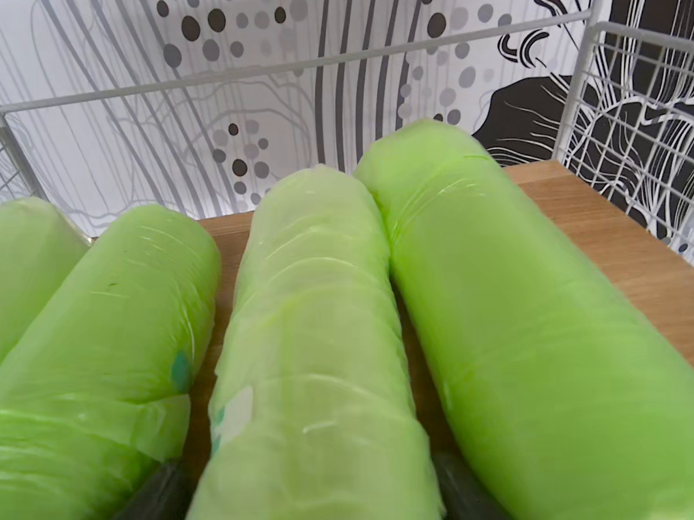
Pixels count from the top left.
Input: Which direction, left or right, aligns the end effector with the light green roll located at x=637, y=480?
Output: right
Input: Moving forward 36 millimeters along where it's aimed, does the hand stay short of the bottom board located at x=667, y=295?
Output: yep
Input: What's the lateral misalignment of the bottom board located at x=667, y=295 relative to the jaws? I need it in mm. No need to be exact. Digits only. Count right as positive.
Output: +132
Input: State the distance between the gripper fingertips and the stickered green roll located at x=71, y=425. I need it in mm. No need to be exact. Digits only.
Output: 54
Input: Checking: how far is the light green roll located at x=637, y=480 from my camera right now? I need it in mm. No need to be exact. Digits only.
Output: 64
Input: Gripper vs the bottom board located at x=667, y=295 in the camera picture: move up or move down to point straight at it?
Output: up
